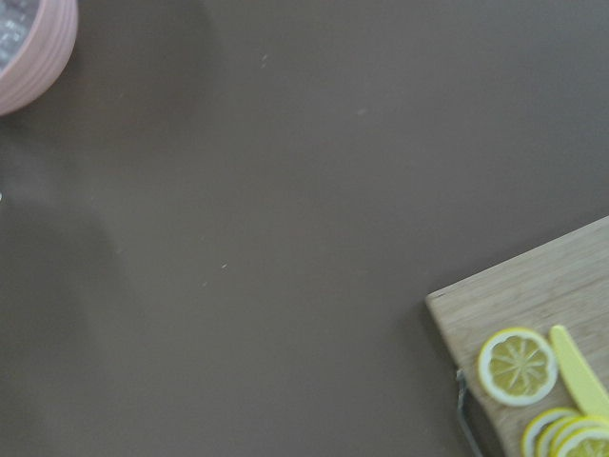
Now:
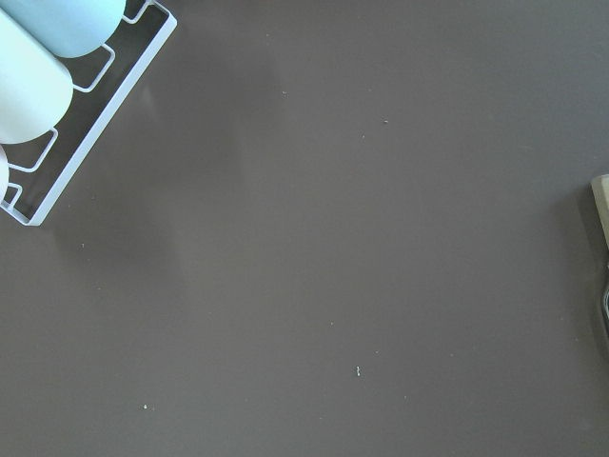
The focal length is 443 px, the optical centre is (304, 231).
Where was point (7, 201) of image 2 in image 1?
out of view
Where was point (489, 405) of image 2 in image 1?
out of view
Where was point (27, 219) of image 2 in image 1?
out of view
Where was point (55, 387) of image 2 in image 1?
out of view
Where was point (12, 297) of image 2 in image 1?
out of view
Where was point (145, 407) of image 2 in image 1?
out of view
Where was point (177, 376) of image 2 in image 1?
out of view
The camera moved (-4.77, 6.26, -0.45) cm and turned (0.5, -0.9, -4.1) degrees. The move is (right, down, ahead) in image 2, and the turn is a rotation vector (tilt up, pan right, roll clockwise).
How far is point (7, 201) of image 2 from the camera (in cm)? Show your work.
In image 1: out of view, so can't triangulate
Depth ≈ 40.2 cm
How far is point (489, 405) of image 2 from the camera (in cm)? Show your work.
In image 1: out of view, so can't triangulate
Depth ≈ 35.0 cm
